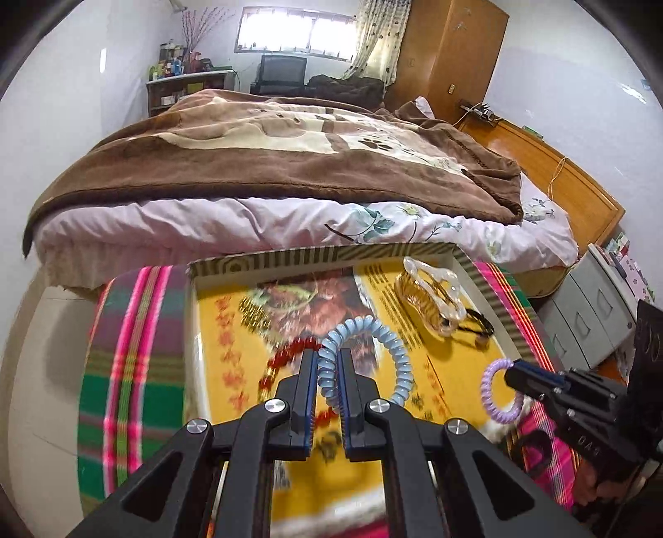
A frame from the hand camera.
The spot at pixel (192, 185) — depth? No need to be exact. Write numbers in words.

Sixteen inches

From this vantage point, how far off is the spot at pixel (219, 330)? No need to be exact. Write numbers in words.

Eight inches

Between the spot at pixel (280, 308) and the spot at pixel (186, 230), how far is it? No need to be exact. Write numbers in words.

Eleven inches

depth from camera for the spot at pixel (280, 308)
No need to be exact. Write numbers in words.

Nine inches

